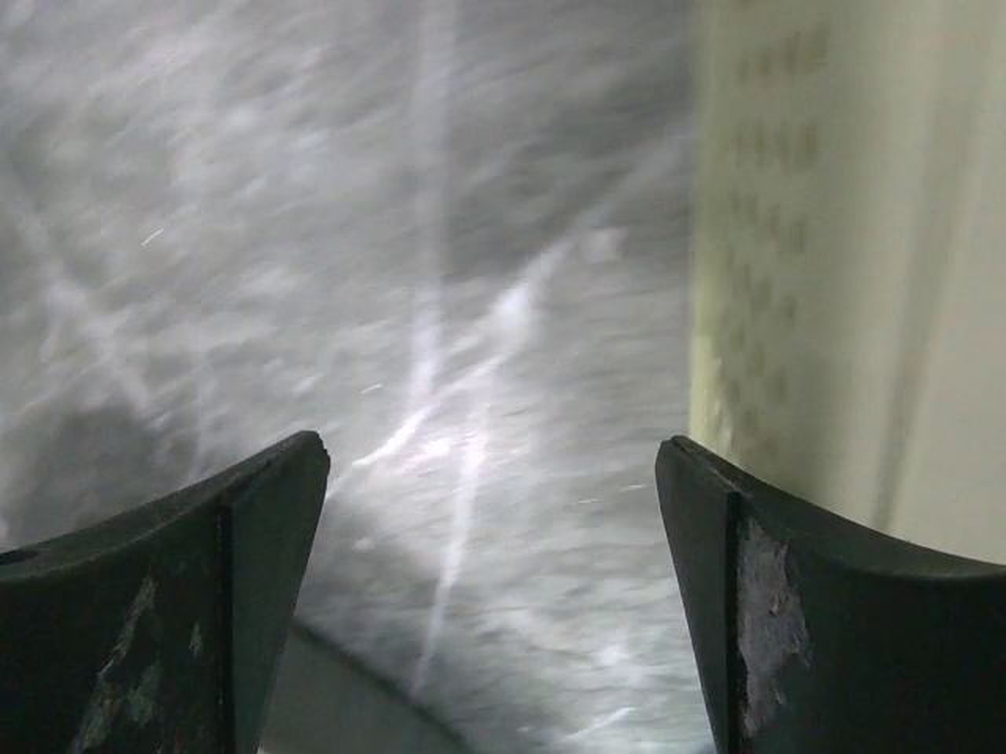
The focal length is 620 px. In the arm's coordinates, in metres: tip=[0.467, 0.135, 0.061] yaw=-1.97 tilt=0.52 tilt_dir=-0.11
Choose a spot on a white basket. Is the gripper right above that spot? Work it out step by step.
White basket: pixel (851, 267)
Where the gripper would land: (530, 368)
Offset right in the image ≈ 0.088 m
Offset up in the image ≈ 0.037 m
Image right, in the arm's axes = (cos(yaw), sin(yaw)) = (cos(-1.97), sin(-1.97)) = (-0.389, -0.921)
Image up, in the arm's axes = (-sin(yaw), cos(yaw)) = (0.921, -0.389)
Move = offset right × image right + offset up × image up = 0.088 × (-0.389, -0.921) + 0.037 × (0.921, -0.389) = (0.000, -0.095) m
New position = tip + move = (0.467, 0.135) + (0.000, -0.095) = (0.467, 0.040) m
Distance to move = √(0.000² + (-0.095)²) = 0.095 m
Lined up (within 0.02 m)? 0.095 ≥ 0.02, so no
